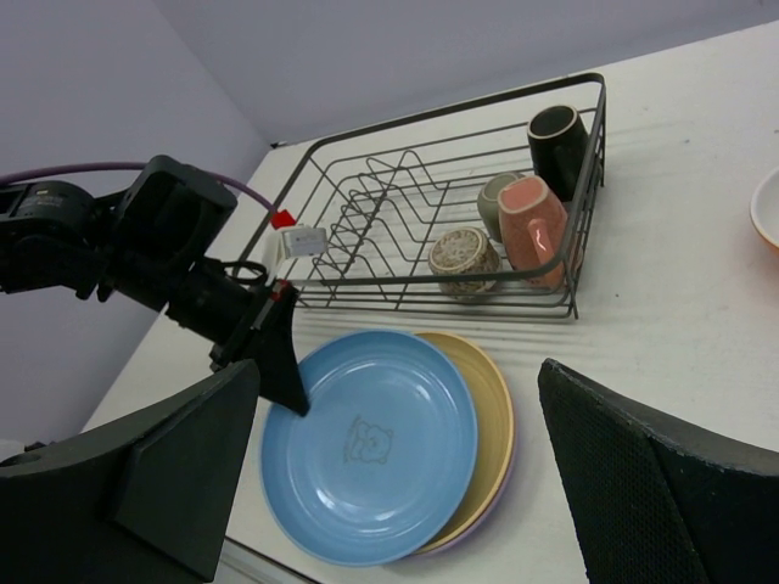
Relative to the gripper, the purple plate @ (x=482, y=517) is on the right.
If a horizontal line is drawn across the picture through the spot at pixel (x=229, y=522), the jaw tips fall above it.
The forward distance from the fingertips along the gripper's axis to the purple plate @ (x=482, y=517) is 1.9cm.
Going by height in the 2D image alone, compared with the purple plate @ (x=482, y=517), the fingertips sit higher.
